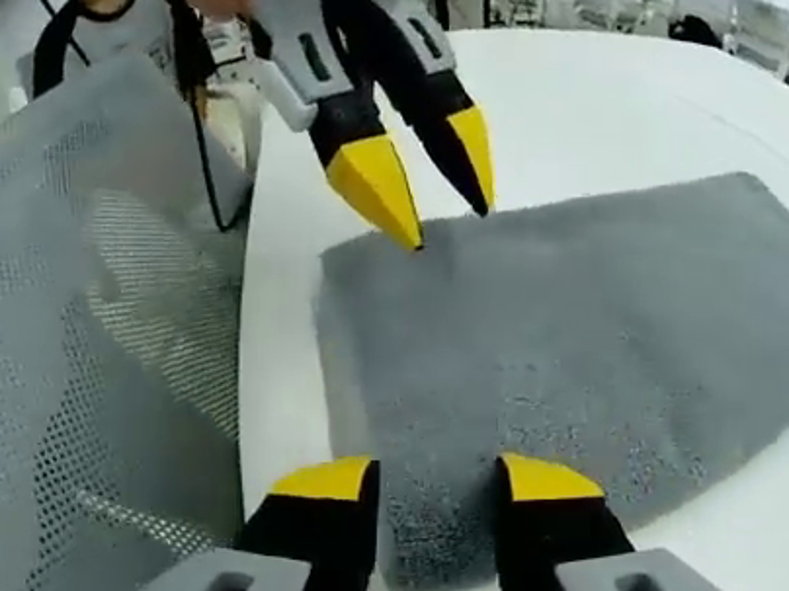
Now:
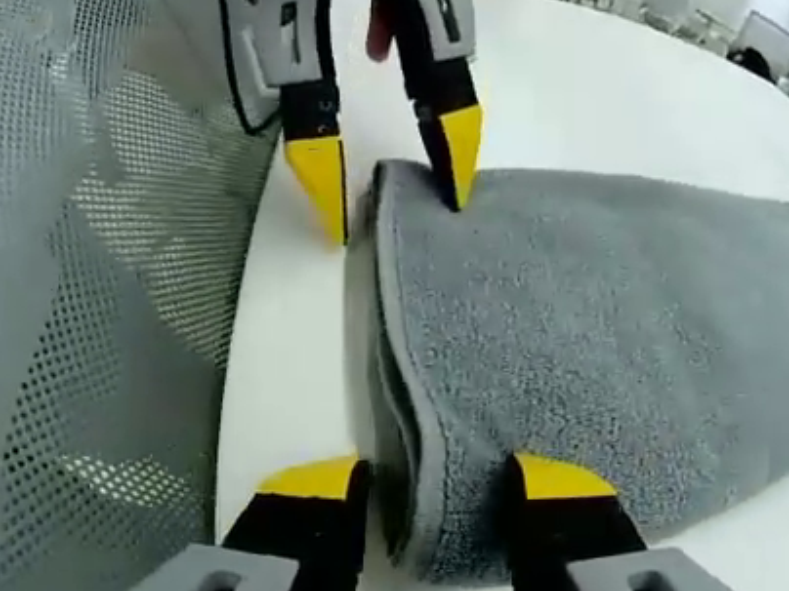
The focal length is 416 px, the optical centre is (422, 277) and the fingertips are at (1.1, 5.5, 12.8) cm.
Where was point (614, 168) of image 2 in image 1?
[556, 192]
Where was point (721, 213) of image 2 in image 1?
[670, 204]
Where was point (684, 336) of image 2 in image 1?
[638, 335]
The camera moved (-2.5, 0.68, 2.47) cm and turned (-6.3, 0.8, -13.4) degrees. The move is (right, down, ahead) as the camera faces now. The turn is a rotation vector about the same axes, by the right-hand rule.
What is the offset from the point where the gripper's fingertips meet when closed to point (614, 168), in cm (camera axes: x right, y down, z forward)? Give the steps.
In image 1: (556, 192)
Lens distortion: too large to triangulate
Depth by eye: about 25.0 cm
Right of the camera: about 12.8 cm
Down from the camera: about -7.3 cm
From the fingertips = (right, down, depth) - fingertips = (12.8, -7.3, 25.0) - (1.1, 5.5, 12.8) = (11.7, -12.8, 12.2) cm
Between the fingers? no
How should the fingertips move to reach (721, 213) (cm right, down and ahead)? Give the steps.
In image 1: (670, 204)
Lens distortion: too large to triangulate
Depth by eye: about 20.1 cm
Right of the camera: about 18.0 cm
Down from the camera: about -3.8 cm
From the fingertips = (right, down, depth) - fingertips = (18.0, -3.8, 20.1) - (1.1, 5.5, 12.8) = (16.9, -9.3, 7.3) cm
Between the fingers? no
